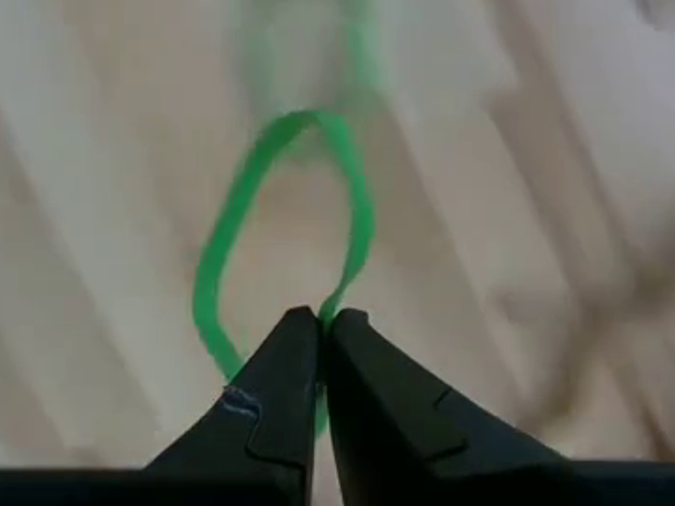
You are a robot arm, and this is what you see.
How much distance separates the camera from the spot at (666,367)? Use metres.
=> 0.238m.
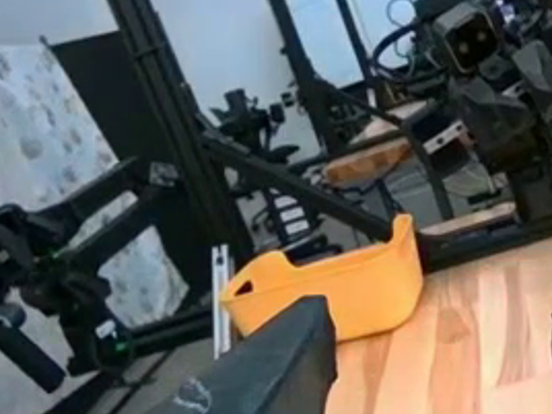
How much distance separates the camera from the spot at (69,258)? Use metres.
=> 0.878m.
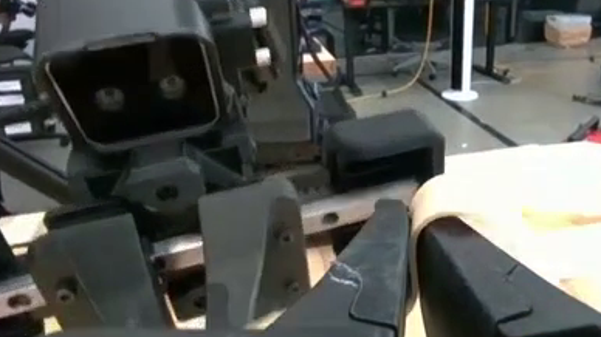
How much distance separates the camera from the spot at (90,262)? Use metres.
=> 0.146m.
